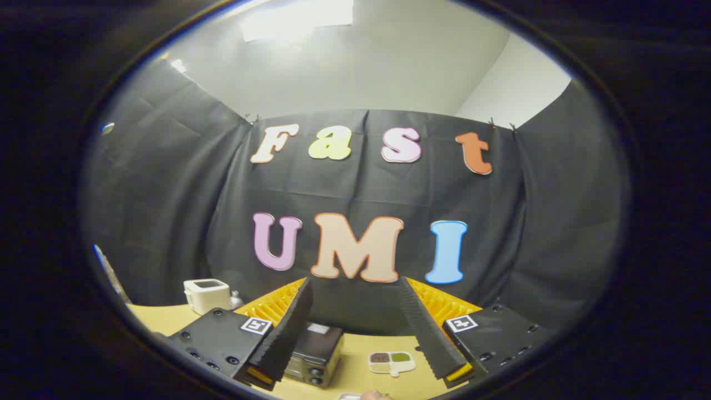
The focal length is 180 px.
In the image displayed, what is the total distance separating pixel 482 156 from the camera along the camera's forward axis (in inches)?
30.17

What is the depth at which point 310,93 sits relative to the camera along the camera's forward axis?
170.3cm

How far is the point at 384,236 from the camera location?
0.724 meters

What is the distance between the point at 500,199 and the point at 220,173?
5.062 ft

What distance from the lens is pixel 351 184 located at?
811 mm

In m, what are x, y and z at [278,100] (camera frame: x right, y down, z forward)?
(-1.048, -1.559, 1.772)

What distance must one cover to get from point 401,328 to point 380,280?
0.297 meters

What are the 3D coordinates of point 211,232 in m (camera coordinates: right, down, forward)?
(-0.869, 0.170, 0.799)

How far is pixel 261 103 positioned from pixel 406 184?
231.1cm

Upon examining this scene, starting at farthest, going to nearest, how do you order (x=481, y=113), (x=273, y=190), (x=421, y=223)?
(x=481, y=113), (x=273, y=190), (x=421, y=223)

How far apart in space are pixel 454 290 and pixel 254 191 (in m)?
1.129

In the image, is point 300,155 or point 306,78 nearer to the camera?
point 300,155

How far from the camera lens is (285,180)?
2.833 feet

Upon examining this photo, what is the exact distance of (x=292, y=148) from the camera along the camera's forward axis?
91.9 centimetres

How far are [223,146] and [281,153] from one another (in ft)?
1.475

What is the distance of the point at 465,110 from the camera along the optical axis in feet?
5.163

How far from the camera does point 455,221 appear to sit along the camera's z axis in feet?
2.308

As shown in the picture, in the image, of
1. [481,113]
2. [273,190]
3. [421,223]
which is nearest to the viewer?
[421,223]

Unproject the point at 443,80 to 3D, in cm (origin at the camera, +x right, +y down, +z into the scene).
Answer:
(90.3, -156.7, 133.7)

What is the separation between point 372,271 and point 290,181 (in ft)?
2.036

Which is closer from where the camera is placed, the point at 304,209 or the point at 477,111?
the point at 304,209

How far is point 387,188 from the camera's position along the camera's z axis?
79.1cm
